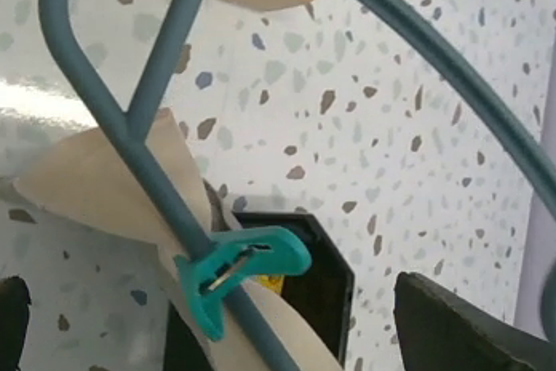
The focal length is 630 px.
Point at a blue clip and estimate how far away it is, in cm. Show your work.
Position in the image: (274, 250)
Edges: (189, 305), (284, 229)
Apparent span = sqrt((284 - 189)^2 + (305 - 229)^2) = 122 px
True span ≈ 3.0 cm
Distance from the camera = focal length * true span / apparent span = 630 * 3.0 / 122 = 15.5 cm
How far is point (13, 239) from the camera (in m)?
0.371
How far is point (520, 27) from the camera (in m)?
0.756
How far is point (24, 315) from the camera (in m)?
0.147
